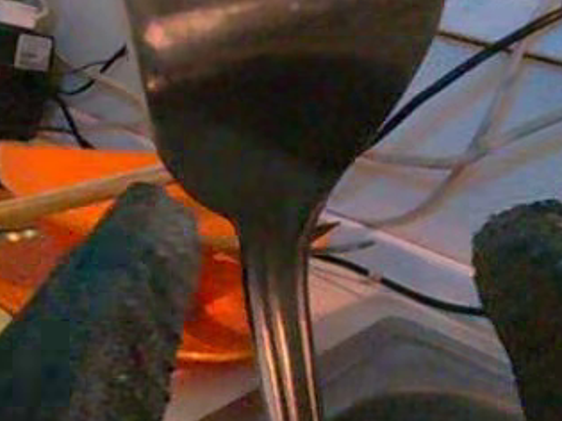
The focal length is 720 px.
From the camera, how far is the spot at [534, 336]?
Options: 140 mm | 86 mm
86 mm
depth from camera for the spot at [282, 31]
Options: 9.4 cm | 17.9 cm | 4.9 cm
9.4 cm
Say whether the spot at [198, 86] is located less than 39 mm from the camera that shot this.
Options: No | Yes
No
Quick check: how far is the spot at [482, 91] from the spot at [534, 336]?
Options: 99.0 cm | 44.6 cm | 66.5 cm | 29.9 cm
44.6 cm
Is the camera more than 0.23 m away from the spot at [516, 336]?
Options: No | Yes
No
